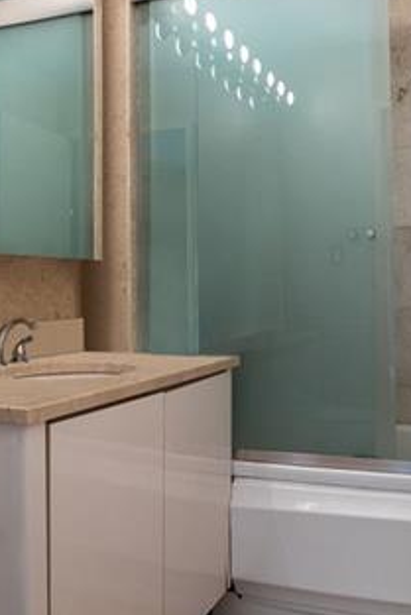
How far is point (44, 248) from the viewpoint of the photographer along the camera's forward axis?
6.47ft

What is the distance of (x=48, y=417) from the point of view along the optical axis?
1.12 metres

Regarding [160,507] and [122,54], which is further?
[122,54]

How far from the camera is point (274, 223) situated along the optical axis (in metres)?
2.15

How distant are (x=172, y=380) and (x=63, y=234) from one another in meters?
0.73

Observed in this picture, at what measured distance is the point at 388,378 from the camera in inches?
81.1

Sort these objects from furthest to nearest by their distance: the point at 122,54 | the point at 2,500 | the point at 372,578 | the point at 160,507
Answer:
the point at 122,54, the point at 372,578, the point at 160,507, the point at 2,500

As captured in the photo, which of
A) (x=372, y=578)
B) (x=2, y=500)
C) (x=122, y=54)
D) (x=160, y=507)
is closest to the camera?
(x=2, y=500)

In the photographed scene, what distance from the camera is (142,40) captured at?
2.29 metres

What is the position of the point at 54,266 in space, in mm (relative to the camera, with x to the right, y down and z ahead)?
(-491, -137, 2141)

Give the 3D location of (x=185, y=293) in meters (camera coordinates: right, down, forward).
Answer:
(-0.07, -0.05, 2.27)

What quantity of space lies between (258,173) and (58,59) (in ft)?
2.38

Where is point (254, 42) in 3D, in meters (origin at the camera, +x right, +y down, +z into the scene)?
(0.16, -0.87, 2.14)

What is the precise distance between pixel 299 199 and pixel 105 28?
91cm

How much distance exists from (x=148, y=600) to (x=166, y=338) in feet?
3.17

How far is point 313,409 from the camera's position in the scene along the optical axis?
212cm

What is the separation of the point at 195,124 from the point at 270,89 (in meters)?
0.28

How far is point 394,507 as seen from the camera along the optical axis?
190 centimetres

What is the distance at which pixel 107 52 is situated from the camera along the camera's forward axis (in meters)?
2.27

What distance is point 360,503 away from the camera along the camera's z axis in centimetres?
193

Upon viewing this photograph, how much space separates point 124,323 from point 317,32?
113 centimetres

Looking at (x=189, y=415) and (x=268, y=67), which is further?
(x=268, y=67)
